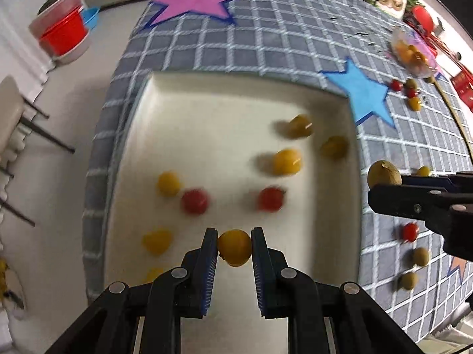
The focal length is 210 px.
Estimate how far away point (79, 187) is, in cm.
71.4
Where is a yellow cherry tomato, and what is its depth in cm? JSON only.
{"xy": [234, 247], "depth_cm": 10.9}
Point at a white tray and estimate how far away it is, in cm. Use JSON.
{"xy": [179, 113], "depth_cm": 19.8}
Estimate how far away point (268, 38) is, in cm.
23.8
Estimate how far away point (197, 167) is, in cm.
18.4
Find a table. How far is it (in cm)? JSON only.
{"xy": [283, 30], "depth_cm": 24.5}
